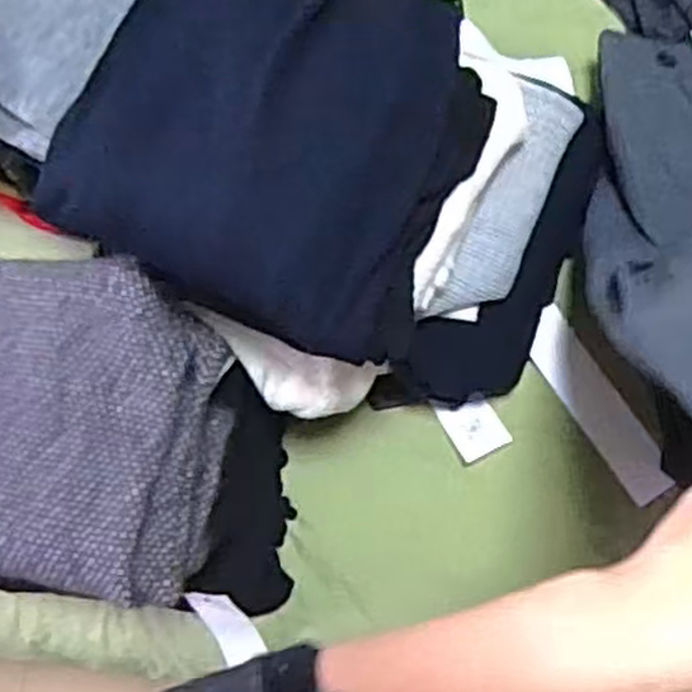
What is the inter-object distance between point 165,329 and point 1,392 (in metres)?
0.13

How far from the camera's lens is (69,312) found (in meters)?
0.68

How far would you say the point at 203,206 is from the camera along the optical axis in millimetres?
593

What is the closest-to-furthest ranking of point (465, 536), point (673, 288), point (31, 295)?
point (673, 288), point (31, 295), point (465, 536)

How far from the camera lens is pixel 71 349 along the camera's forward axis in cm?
67.6

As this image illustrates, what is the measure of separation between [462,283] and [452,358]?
0.08 m

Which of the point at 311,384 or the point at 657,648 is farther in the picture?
the point at 311,384

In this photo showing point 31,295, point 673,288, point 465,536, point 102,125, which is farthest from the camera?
point 465,536

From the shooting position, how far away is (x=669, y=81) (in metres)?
0.77

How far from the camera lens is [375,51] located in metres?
0.59

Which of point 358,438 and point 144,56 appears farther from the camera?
point 358,438

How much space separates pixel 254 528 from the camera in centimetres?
80.9

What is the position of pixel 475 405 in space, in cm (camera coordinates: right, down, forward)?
(11.6, 5.4, 81.8)

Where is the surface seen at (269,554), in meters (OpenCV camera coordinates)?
(-0.068, 0.186, 0.816)

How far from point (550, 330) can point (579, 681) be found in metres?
0.54

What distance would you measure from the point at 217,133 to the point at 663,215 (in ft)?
1.12

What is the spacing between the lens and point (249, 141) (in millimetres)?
590

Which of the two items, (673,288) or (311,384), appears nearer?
(673,288)

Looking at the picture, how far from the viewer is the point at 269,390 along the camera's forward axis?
70.4cm

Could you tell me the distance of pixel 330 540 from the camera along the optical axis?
818mm

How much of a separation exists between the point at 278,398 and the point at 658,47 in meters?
0.44

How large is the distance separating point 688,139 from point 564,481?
0.30 meters

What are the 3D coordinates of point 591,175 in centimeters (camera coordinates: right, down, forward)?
(21.1, -14.6, 79.0)
